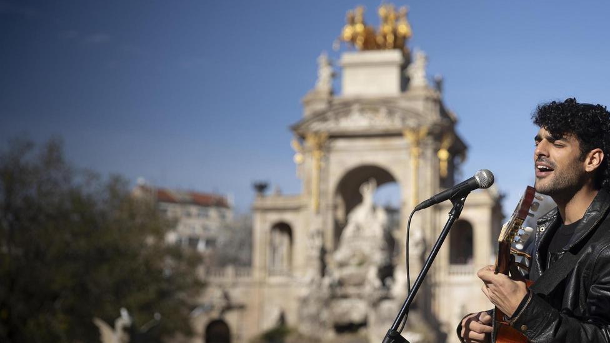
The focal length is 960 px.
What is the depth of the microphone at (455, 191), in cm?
431.2
